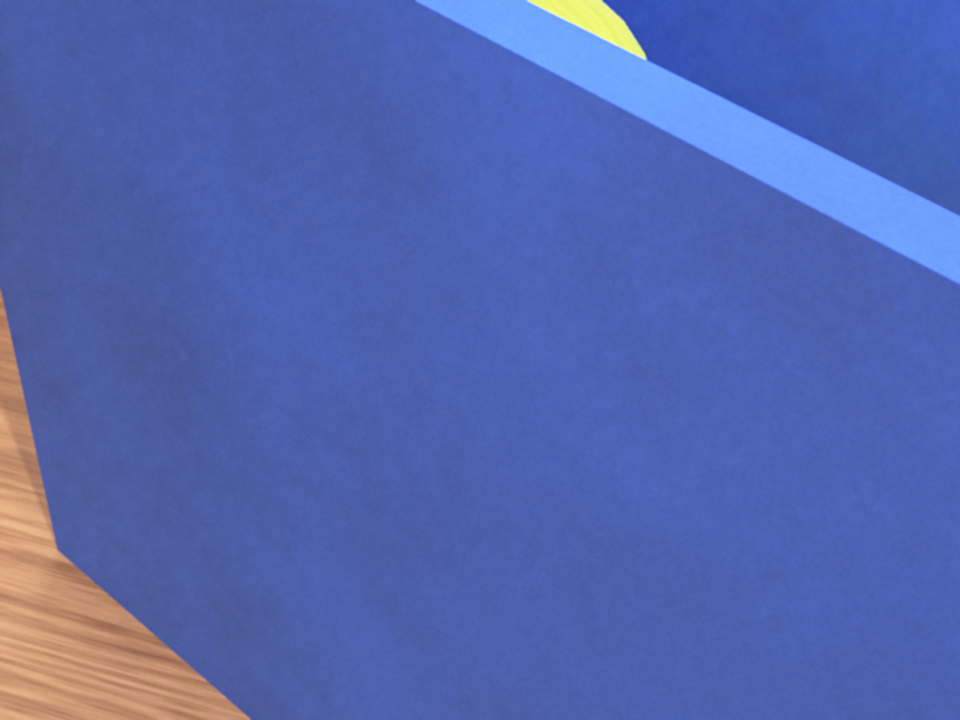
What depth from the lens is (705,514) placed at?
0.607ft

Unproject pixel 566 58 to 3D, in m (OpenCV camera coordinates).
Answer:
(0.011, -0.037, 0.164)

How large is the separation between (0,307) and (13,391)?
39 millimetres

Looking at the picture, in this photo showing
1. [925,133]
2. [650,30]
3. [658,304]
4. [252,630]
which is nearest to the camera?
[658,304]

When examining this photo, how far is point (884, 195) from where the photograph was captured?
0.150m

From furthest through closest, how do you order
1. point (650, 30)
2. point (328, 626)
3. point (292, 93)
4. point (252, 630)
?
point (650, 30) → point (252, 630) → point (328, 626) → point (292, 93)

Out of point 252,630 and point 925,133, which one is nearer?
point 252,630

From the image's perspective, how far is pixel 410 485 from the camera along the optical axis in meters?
0.232

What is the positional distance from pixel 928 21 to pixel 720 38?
0.061 m

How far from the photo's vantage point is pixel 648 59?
0.396 m

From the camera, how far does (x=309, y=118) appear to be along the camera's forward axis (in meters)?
0.198

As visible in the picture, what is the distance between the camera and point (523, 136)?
6.73 inches

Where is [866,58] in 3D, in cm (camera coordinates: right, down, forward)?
(10.0, -7.8, 34.9)

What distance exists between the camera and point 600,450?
0.633 ft

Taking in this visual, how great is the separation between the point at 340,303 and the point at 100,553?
165mm

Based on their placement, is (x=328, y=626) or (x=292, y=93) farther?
(x=328, y=626)

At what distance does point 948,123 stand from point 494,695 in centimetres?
19.2

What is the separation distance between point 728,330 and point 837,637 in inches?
1.84

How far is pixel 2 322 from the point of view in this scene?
435 mm

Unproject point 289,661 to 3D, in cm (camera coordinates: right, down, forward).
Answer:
(-4.3, 6.8, 30.6)

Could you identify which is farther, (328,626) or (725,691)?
(328,626)

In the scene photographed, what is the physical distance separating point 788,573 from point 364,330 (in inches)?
3.06

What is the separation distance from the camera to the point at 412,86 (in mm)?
180
